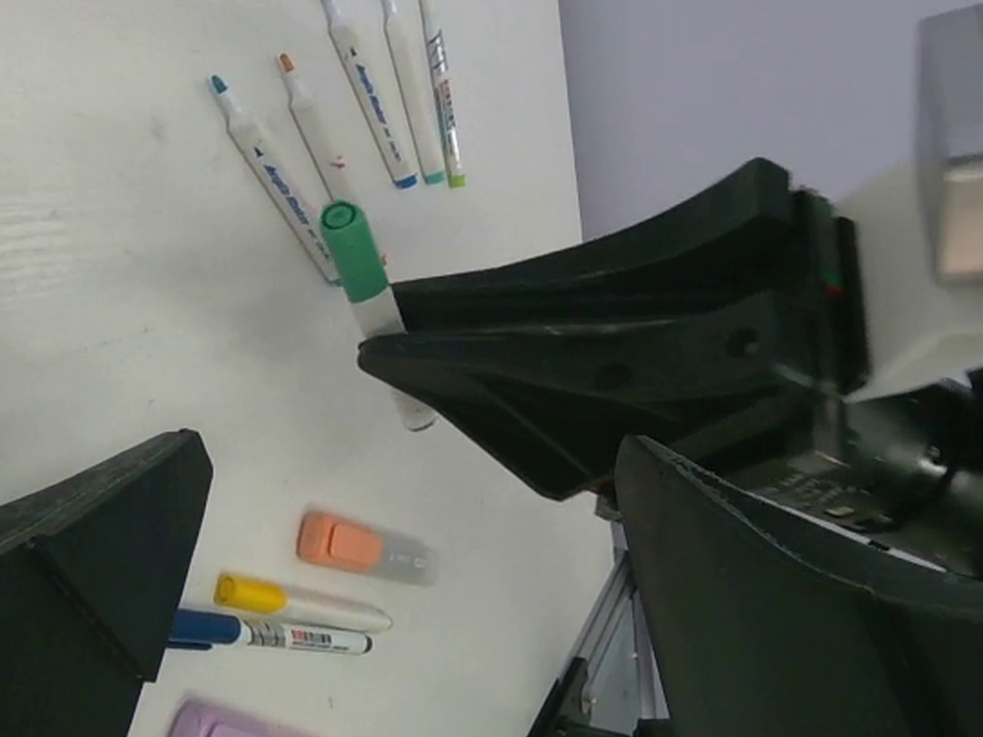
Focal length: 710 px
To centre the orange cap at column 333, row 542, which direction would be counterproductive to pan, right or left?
right
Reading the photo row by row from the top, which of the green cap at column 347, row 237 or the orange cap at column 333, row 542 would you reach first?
the green cap
